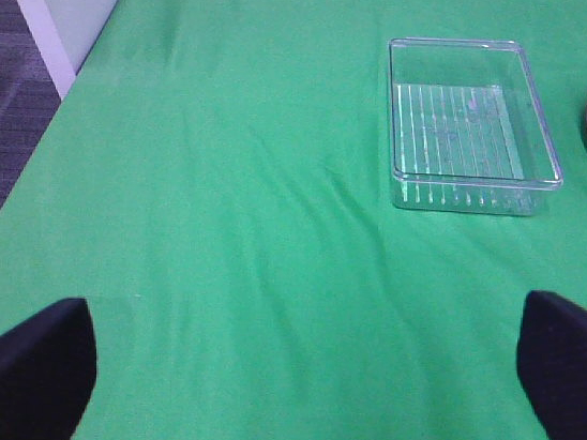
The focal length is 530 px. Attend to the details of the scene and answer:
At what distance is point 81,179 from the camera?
0.48 metres

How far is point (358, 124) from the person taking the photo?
0.52 m

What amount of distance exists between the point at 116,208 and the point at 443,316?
284 millimetres

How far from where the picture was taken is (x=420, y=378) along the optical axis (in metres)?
0.37

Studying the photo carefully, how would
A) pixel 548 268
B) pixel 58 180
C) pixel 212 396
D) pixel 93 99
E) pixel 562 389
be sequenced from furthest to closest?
pixel 93 99
pixel 58 180
pixel 548 268
pixel 212 396
pixel 562 389

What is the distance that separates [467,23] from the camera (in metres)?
0.63

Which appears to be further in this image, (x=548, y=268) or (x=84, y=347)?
(x=548, y=268)

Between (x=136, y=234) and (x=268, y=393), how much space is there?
0.17 meters

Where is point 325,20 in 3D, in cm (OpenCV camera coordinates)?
(3.9, -24.3, 63.5)

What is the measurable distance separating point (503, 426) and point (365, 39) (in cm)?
43.7

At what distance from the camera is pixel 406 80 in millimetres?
559

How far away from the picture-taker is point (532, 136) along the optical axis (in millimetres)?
469

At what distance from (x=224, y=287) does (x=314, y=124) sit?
198 mm

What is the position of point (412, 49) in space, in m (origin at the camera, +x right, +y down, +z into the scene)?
(0.123, -0.175, 0.534)

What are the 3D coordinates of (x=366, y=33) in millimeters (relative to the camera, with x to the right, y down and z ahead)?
(87, -221, 617)

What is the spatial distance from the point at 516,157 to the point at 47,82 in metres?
1.55

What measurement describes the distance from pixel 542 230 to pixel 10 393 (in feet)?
1.42

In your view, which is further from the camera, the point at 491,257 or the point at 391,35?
the point at 391,35

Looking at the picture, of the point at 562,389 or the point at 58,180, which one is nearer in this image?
the point at 562,389

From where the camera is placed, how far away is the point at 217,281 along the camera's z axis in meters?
0.41

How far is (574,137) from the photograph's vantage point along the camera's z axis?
508 mm

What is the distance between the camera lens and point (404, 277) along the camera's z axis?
41.5cm

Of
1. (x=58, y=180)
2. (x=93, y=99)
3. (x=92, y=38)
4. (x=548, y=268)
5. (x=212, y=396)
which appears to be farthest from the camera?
(x=92, y=38)
